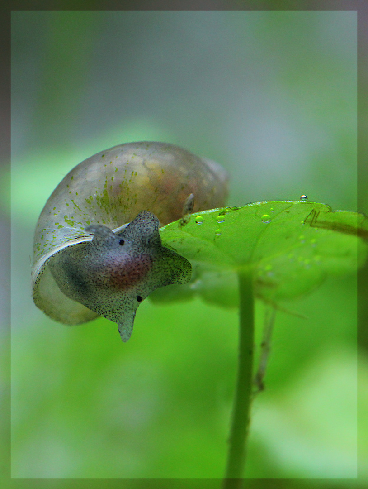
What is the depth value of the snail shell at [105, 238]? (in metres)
0.019
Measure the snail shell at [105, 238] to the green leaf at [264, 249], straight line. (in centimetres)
0.7
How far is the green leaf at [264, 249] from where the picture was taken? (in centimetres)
2.2
